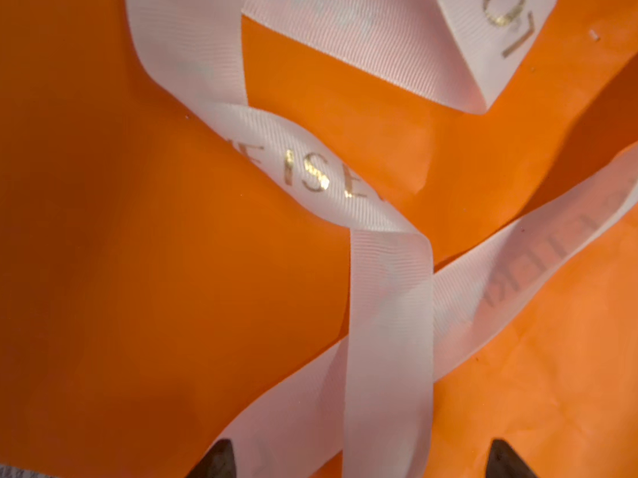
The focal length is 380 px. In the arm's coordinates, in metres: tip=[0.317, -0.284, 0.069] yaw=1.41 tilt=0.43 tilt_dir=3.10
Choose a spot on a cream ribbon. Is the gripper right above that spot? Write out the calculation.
Cream ribbon: pixel (388, 332)
Spot straight below the gripper: (363, 418)
Offset right in the image ≈ 0.007 m
Offset up in the image ≈ 0.023 m
Image right, in the arm's axes = (cos(yaw), sin(yaw)) = (cos(1.41), sin(1.41)) = (0.160, 0.987)
Image up, in the arm's axes = (-sin(yaw), cos(yaw)) = (-0.987, 0.160)
Move = offset right * image right + offset up * image up = 0.007 * (0.160, 0.987) + 0.023 * (-0.987, 0.160) = (-0.022, 0.011) m
Target = tip + move = (0.317, -0.284) + (-0.022, 0.011) = (0.295, -0.273) m
Length of the move = sqrt((-0.022)^2 + 0.011^2) = 0.025 m
Lined up (within 0.02 m)? 0.025 >= 0.02, so no
